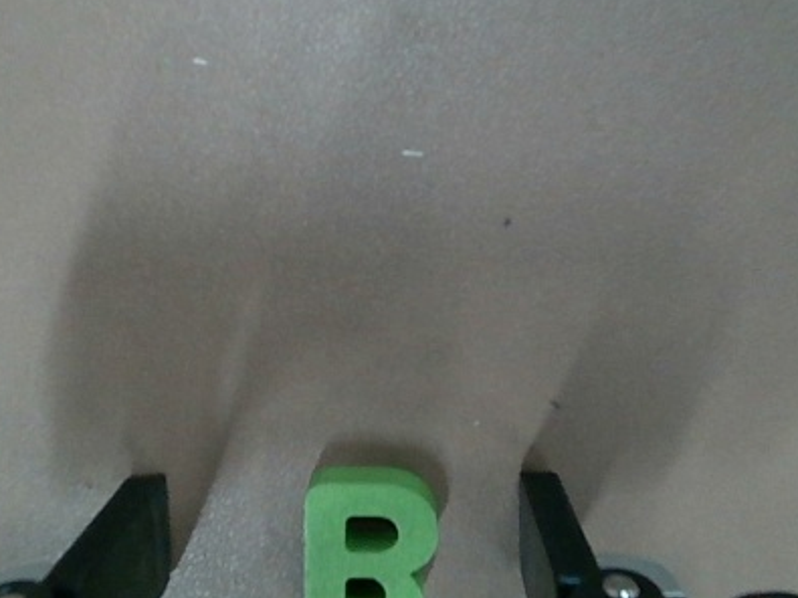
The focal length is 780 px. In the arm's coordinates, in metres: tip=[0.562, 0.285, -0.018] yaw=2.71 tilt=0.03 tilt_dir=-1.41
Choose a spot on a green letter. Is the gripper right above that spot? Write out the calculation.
Green letter: at (370, 516)
Where the gripper would land: (342, 501)
Offset right in the picture: about 0.006 m
Offset up in the picture: about 0.006 m
Picture right, in the arm's axes = (cos(yaw), sin(yaw)) = (cos(2.71), sin(2.71)) = (-0.908, 0.418)
Picture up, in the arm's axes = (-sin(yaw), cos(yaw)) = (-0.418, -0.908)
Move = offset right * picture right + offset up * picture up = 0.006 * (-0.908, 0.418) + 0.006 * (-0.418, -0.908) = (-0.008, -0.003) m
Target = tip + move = (0.562, 0.285) + (-0.008, -0.003) = (0.554, 0.282) m
Length of the move = sqrt((-0.008)^2 + (-0.003)^2) = 0.009 m
Lined up (within 0.02 m)? 0.009 < 0.02, so yes
